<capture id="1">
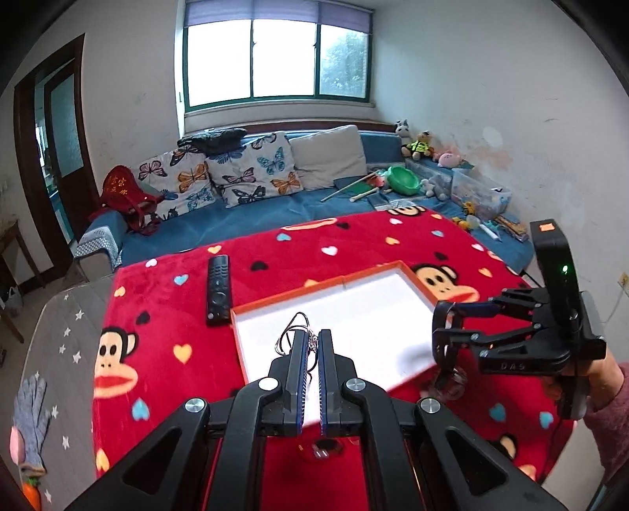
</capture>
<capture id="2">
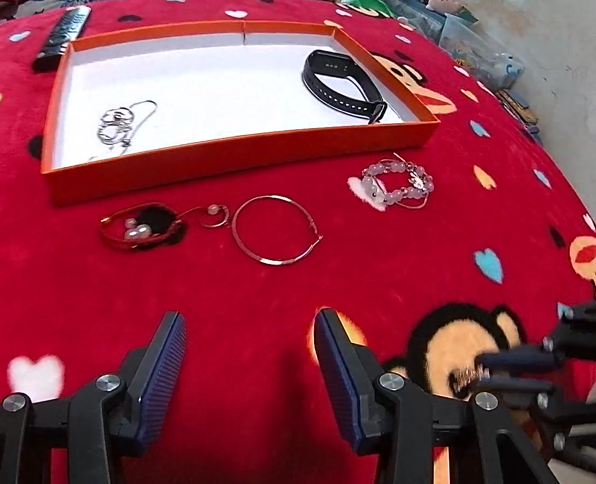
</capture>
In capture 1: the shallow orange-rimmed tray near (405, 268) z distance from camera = 16.0 inches
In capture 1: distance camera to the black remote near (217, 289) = 15.0 inches
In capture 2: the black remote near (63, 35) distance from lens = 9.5 inches
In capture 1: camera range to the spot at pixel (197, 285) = 16.1 inches
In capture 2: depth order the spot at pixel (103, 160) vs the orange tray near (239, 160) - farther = the orange tray near (239, 160)
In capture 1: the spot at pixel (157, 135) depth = 49.5 inches
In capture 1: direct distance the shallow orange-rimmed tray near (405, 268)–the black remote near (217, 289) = 12.8 inches
